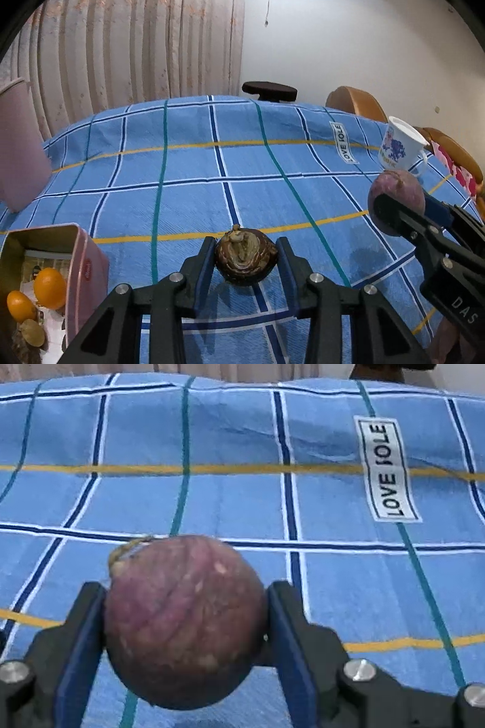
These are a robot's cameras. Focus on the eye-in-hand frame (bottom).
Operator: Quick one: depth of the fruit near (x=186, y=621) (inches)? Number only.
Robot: 3.7
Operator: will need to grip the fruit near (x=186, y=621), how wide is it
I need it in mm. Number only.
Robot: 42
